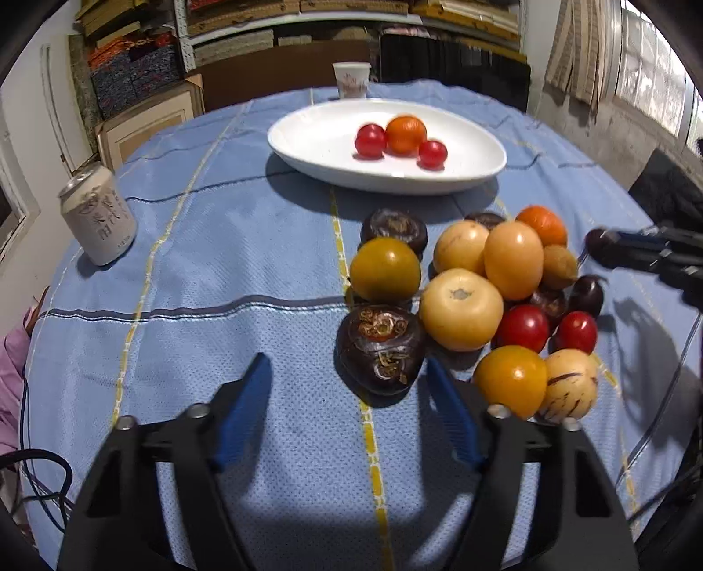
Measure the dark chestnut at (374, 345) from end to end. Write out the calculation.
True size: about 4.1 cm
Edge pixels: (337, 332), (421, 363)
Size in the image = sqrt((421 - 337)^2 + (363 - 332)^2) = 90 px
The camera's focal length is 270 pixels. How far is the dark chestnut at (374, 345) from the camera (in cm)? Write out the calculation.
Depth = focal length * true size / size in the image = 270 * 4.1 / 90 = 12.3 cm
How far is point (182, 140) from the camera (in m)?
0.374
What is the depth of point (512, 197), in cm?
22.8
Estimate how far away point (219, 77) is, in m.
0.862
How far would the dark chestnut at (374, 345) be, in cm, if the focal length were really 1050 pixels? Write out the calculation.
Depth = focal length * true size / size in the image = 1050 * 4.1 / 90 = 47.8 cm
